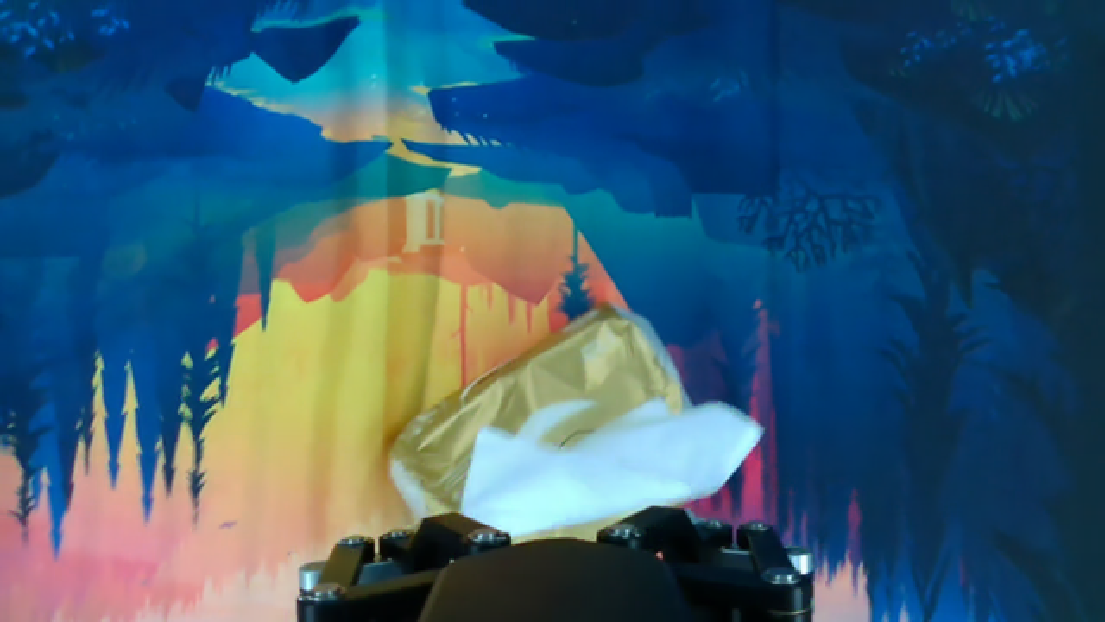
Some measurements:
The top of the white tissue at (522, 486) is 10 centimeters above the table.
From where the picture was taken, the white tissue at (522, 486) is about 32 centimeters away.
